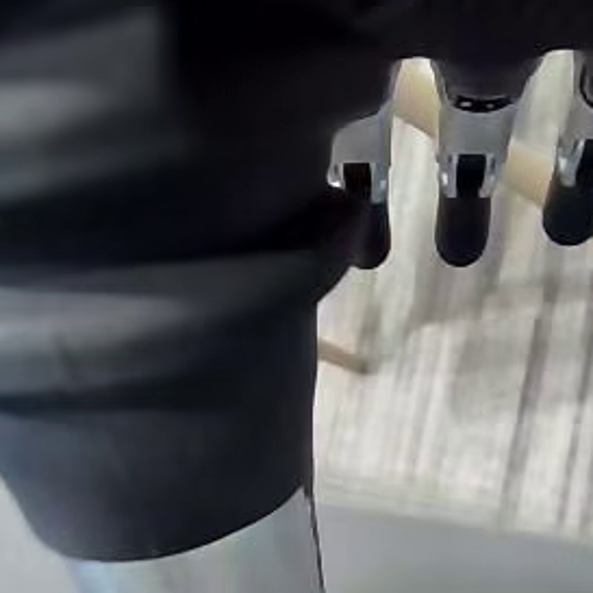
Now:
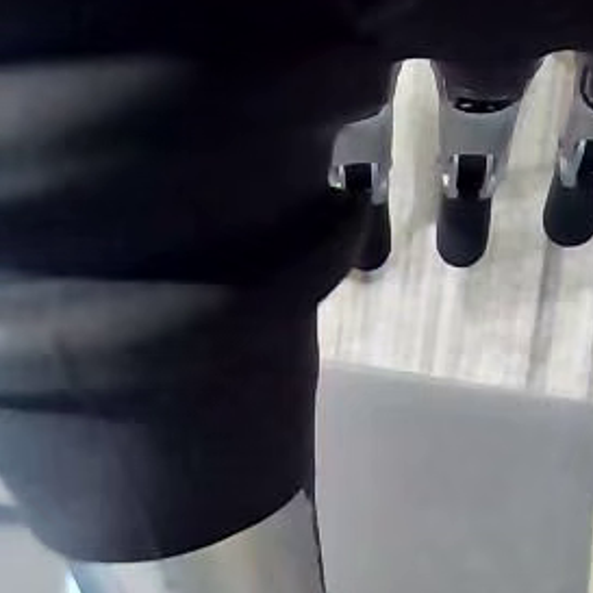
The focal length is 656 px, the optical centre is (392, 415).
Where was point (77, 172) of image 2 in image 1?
on the gripper
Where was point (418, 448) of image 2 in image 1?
[338, 574]
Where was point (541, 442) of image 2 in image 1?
[475, 570]
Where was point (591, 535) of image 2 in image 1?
out of view
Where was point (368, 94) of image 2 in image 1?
on the gripper
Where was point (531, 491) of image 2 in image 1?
out of view
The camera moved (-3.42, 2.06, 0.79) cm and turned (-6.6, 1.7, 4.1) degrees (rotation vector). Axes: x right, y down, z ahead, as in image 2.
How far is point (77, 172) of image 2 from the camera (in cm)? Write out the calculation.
Same point in image 1: it moves with the camera, so can't triangulate
Estimated depth ≈ 4.2 cm
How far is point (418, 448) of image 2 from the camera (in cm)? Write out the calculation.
Same point in image 1: (338, 574)
Lens distortion: small
With the camera's turn undone = (338, 574) rotated by (6.6, -1.7, -4.1) degrees = (328, 500)
Disparity in x = 328 − 418 = -90 px
Pixels from centre = 328 − 392 = -64 px
Depth = (focal length × move right − pixels from centre × move ahead) / disparity = (656 × (-3.42) − (-64) × 0.79) / (-90) = (-2243.52 − (-50.56)) / (-90) = -2192.96 / (-90) = 24.4 cm
